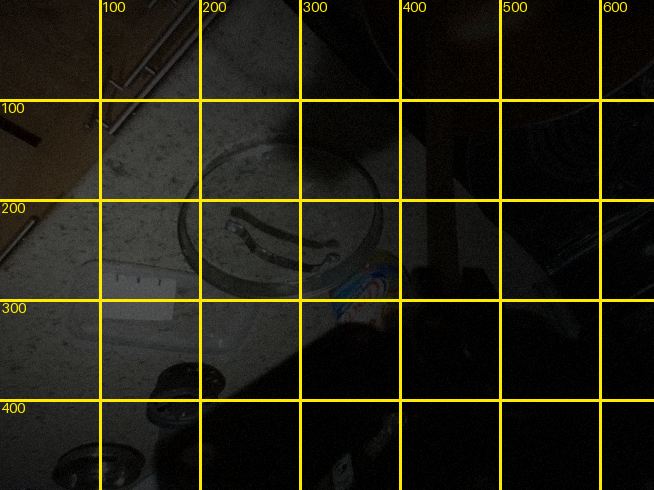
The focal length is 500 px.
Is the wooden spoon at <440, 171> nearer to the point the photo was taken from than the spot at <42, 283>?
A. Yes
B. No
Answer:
A. Yes
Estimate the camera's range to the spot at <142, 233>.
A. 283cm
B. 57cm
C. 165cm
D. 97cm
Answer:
B. 57cm
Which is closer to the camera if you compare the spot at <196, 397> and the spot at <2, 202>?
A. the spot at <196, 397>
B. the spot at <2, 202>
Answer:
A. the spot at <196, 397>
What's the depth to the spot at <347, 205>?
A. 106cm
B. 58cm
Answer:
B. 58cm
